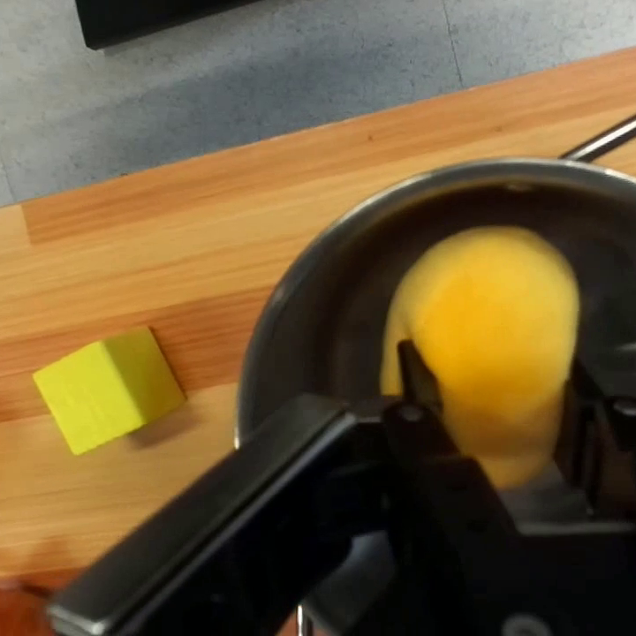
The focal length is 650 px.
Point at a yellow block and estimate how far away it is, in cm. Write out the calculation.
Position in the image: (107, 387)
Edge pixels: (87, 346), (131, 430)
Apparent size = sqrt((131 - 87)**2 + (430 - 346)**2) = 95 px
Physical size ~ 2.9 cm
Depth = focal length * physical size / apparent size = 650 * 2.9 / 95 = 19.8 cm
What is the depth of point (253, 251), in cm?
20.9
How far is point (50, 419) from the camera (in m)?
0.23
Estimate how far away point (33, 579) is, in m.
0.25
